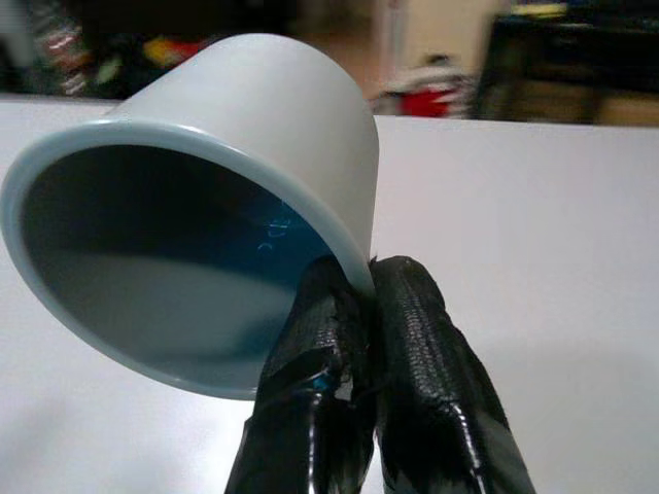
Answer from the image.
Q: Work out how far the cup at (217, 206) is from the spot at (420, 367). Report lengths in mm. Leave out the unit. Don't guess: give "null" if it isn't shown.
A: 106
